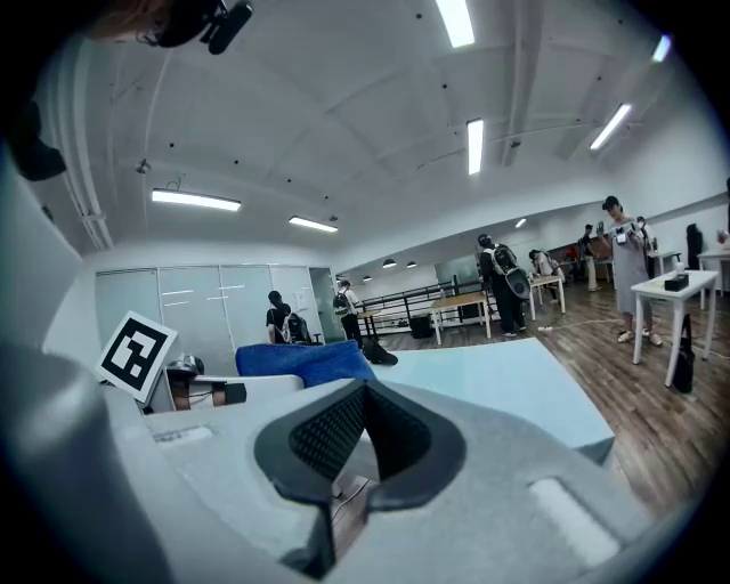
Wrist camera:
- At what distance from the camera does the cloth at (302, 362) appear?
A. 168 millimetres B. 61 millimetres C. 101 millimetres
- A. 168 millimetres
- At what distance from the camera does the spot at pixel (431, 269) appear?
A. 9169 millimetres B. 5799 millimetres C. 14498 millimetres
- B. 5799 millimetres
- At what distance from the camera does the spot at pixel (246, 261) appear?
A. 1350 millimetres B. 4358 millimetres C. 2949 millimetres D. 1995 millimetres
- C. 2949 millimetres
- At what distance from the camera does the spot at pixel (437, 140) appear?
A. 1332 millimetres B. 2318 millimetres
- B. 2318 millimetres
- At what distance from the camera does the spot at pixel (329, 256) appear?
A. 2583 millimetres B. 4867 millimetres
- B. 4867 millimetres
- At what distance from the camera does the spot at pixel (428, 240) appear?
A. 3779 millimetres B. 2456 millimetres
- A. 3779 millimetres
